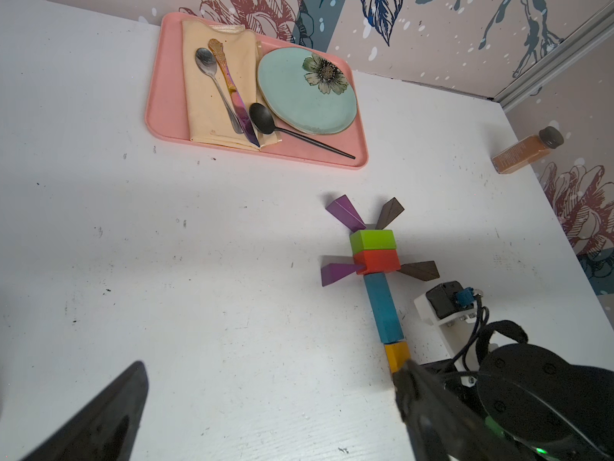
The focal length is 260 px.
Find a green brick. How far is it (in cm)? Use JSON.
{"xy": [366, 239], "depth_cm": 39.1}
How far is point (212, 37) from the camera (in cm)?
47.6
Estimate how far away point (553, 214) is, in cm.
60.2
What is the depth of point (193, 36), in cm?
45.8
